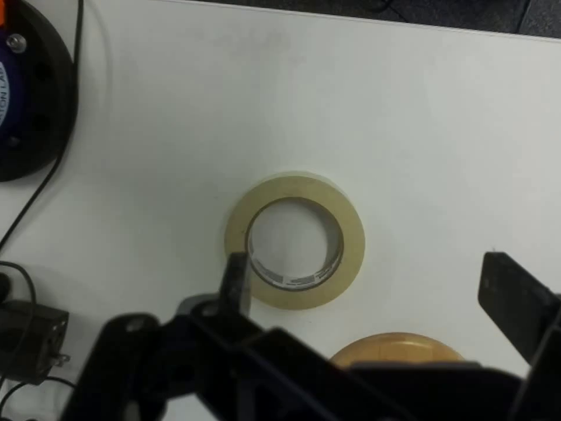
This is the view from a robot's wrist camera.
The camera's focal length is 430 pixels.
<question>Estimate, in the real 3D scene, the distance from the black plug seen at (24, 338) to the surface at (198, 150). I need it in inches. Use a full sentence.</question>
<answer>The actual distance between the black plug seen at (24, 338) and the surface at (198, 150) is close to 8.6 in.</answer>
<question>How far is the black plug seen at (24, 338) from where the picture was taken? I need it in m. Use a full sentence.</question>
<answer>The camera is separated from the black plug seen at (24, 338) by 0.366 m.</answer>
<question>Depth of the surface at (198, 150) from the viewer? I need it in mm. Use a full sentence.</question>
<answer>From the lens, the surface at (198, 150) is about 366 mm away.</answer>
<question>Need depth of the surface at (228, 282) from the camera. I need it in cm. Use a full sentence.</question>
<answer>The surface at (228, 282) lies at roughly 13.3 cm from the camera.</answer>
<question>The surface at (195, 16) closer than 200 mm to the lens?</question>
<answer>no</answer>
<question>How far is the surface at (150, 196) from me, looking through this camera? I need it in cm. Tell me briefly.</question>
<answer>The surface at (150, 196) is at a depth of 38.0 cm.</answer>
